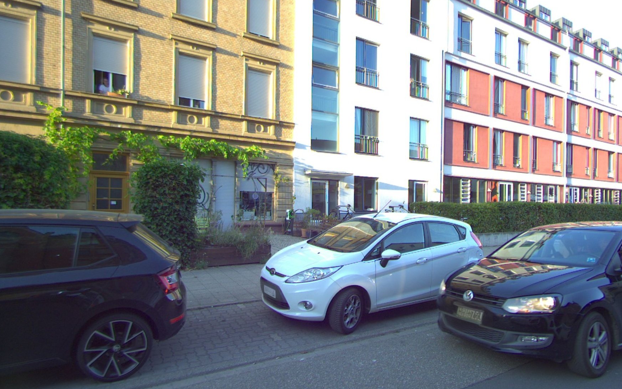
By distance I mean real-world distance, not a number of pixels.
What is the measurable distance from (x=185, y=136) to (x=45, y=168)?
7622 millimetres

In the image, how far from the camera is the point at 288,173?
16.7 meters

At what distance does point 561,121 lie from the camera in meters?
28.9

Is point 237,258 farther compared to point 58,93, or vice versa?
point 58,93

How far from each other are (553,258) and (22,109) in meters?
14.9

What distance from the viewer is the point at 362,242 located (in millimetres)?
4805

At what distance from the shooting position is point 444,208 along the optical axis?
13.4 metres

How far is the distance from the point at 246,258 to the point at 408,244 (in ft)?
14.4

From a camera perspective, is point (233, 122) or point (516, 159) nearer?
point (233, 122)

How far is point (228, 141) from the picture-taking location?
606 inches

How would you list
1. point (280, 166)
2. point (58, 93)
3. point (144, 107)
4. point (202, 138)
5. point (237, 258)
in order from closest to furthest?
point (237, 258), point (58, 93), point (144, 107), point (202, 138), point (280, 166)

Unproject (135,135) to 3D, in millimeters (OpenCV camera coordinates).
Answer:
(-6619, -2140, 13574)

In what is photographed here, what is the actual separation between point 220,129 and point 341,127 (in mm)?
6223

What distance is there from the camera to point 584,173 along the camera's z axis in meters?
30.8

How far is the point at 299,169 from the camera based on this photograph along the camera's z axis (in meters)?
16.9

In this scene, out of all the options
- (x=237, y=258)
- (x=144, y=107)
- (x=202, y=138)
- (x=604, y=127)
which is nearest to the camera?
(x=237, y=258)

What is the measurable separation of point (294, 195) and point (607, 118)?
35.0m

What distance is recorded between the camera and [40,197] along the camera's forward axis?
6621mm

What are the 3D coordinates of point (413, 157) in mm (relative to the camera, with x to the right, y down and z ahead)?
(6008, -2079, 20531)

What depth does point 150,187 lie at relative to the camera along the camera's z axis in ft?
24.8

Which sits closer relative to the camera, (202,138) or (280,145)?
(202,138)

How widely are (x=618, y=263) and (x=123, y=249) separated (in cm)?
513

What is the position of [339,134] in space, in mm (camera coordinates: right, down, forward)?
(1444, -2964, 18072)
